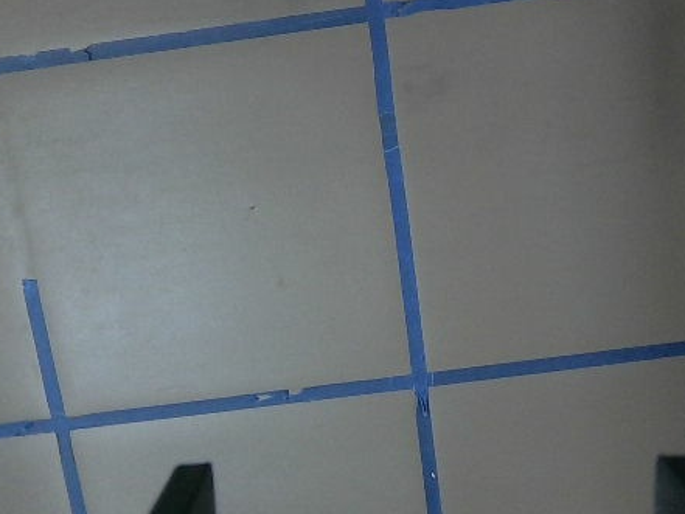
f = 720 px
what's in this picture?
a plain grayish-tan surface marked off with strips of blue tape in a rough grid, with two dark gripper tips poking in at the bottom edge.
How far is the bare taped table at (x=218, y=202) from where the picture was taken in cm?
About 46.6 centimetres
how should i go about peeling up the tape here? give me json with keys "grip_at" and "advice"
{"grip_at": "a loose end or torn edge of a strip", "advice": "pull slowly at a low angle so it doesn't rip"}
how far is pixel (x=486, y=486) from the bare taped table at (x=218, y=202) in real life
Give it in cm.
About 26.5 centimetres
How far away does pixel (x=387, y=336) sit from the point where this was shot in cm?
About 48.0 centimetres
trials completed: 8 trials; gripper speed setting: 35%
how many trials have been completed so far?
8 trials
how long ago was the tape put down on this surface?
i can't tell from the photo when the tape was put down.
